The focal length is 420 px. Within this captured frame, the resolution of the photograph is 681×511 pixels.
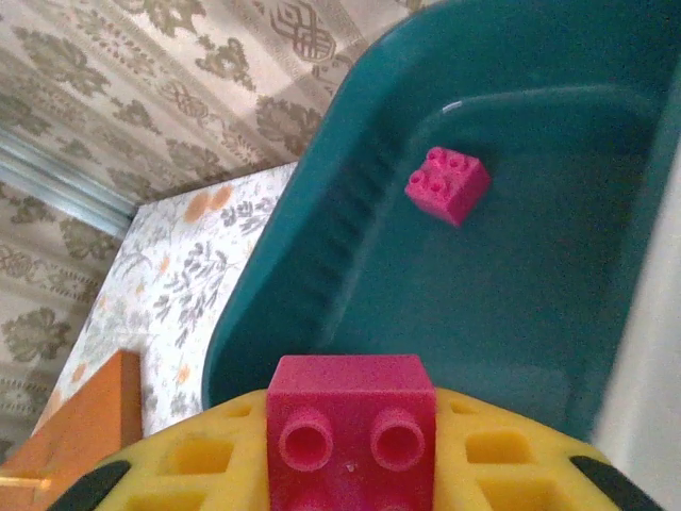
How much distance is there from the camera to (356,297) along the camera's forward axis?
24.5 centimetres

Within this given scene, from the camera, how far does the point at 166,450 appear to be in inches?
2.58

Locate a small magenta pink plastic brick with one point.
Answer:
(351, 421)

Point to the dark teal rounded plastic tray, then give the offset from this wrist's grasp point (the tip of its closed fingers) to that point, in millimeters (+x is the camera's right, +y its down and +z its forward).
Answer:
(511, 299), offset (76, -15, 98)

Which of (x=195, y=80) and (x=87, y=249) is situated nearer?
(x=195, y=80)

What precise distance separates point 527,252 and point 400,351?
0.259ft

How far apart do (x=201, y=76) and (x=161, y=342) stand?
0.732 feet

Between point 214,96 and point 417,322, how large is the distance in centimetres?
24.6

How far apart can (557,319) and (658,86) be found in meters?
0.11

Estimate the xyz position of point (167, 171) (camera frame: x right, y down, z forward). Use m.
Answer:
(-0.200, -0.095, 0.470)

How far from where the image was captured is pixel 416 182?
23.2 centimetres

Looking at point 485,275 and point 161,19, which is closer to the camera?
point 485,275

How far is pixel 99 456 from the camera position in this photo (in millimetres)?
309

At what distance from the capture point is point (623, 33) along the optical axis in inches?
6.81

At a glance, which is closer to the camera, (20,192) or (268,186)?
(268,186)

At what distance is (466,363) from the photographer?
19.0 cm

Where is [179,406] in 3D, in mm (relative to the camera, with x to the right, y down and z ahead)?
(-122, 112, 306)

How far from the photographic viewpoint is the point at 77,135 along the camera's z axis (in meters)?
0.44

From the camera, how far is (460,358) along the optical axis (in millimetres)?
193
